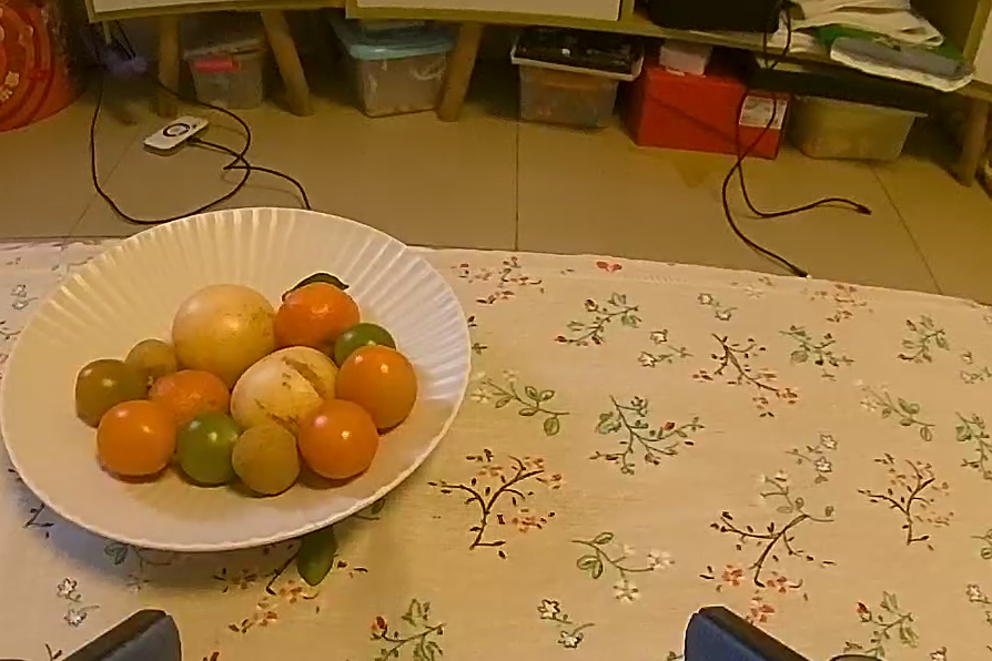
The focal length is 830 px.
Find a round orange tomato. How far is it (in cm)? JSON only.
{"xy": [337, 440], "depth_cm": 30.5}
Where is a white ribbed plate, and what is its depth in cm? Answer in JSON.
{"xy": [115, 301], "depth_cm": 38.6}
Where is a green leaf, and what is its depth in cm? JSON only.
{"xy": [319, 556], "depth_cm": 33.0}
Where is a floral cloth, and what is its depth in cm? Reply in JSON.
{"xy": [873, 470], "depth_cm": 35.4}
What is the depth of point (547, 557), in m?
0.33
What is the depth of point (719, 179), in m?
1.09
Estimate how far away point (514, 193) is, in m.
1.06
